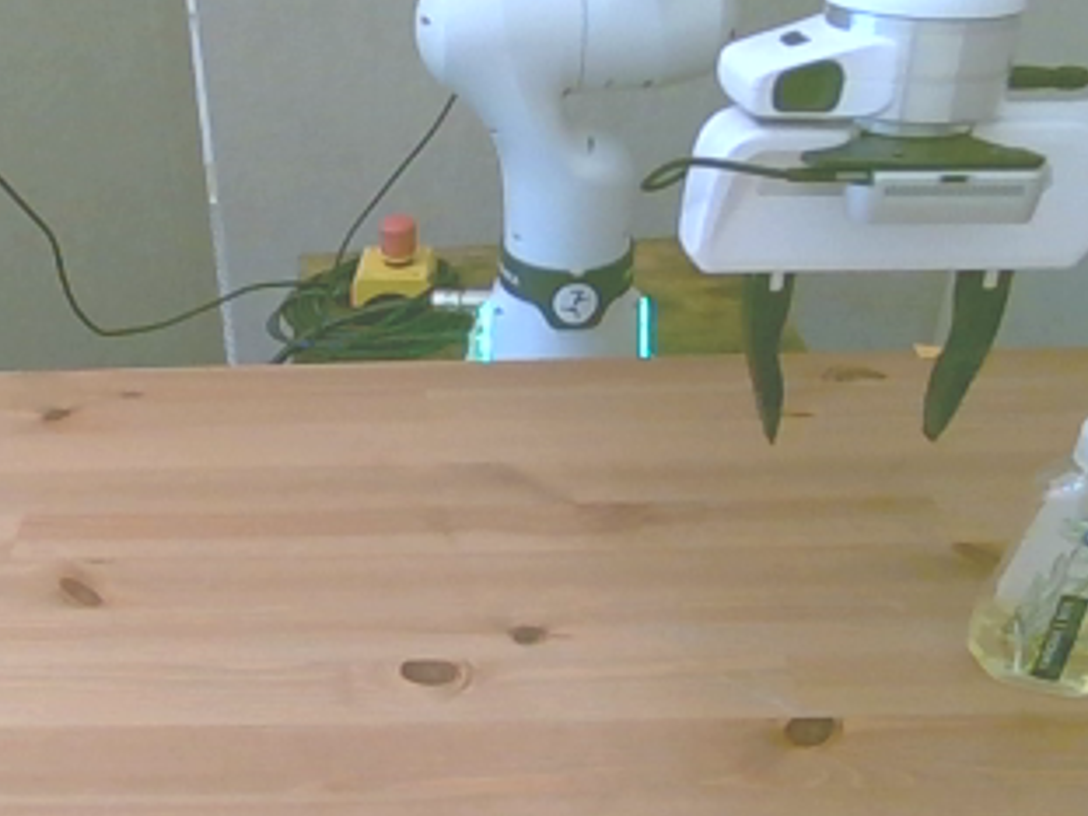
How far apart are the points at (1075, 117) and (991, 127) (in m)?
0.039
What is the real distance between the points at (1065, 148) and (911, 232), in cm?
7.6
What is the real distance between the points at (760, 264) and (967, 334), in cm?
11.5
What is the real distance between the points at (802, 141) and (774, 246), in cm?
5.3
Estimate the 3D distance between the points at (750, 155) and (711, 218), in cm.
3.4
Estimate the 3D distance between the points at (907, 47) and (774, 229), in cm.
10.1
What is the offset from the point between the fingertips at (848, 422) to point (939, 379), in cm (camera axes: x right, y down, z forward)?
4.0, -2.1, -1.9
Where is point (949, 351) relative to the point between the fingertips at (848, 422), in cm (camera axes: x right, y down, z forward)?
4.1, -3.5, -3.1
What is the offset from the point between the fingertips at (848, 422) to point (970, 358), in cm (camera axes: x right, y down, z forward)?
5.2, -3.1, -3.0
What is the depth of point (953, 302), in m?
0.701
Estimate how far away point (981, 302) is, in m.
0.694
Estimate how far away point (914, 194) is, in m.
0.661
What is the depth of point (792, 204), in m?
0.664
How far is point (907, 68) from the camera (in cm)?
61.1
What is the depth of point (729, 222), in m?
0.668
